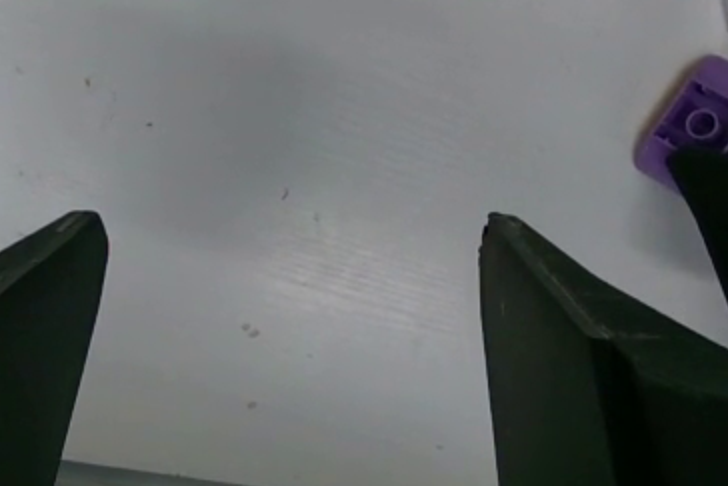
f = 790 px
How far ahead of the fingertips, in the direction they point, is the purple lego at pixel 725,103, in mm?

151 mm.

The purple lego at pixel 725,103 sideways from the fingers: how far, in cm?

Right 18.9 cm.

